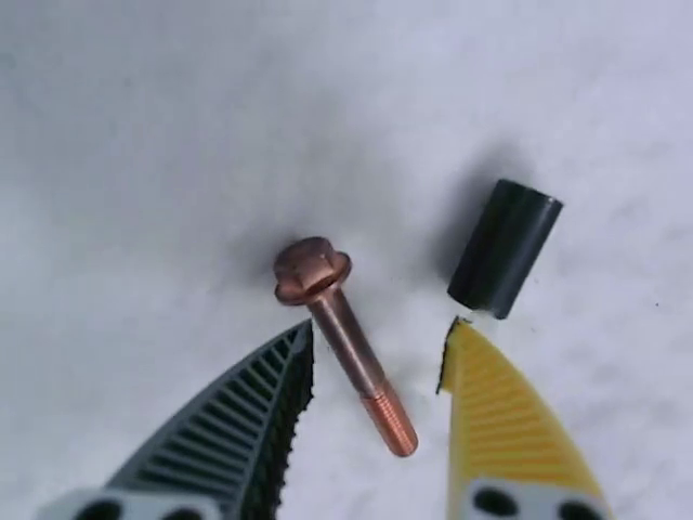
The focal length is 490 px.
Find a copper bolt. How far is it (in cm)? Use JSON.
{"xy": [344, 345], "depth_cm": 13.4}
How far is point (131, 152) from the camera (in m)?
0.121
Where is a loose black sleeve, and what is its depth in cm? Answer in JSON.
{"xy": [505, 248], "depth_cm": 13.3}
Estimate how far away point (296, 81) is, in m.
0.125
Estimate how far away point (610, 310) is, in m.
0.163
